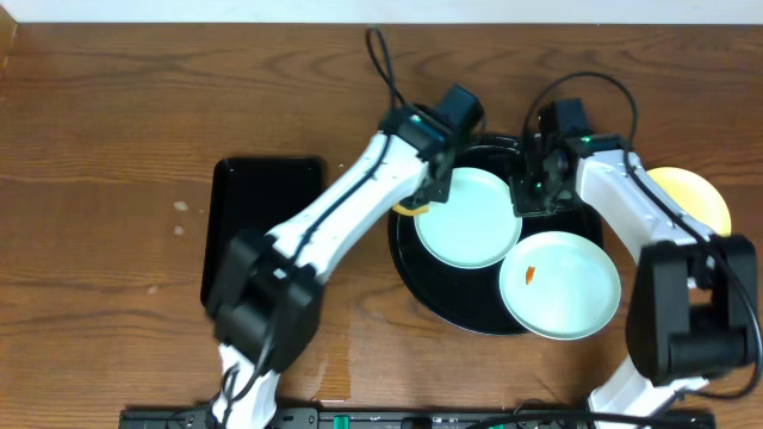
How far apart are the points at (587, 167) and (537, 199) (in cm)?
19.0
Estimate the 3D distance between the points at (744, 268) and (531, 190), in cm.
37.0
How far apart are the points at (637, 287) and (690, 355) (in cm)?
7.0
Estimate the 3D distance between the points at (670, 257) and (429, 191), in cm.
34.4
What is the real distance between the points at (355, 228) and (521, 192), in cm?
38.8
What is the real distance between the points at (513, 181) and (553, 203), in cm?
7.0
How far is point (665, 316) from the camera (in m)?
0.465
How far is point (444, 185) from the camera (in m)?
0.749
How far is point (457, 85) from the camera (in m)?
0.638
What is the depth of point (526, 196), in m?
0.819
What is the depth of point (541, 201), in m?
0.799
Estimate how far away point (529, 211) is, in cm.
81.5
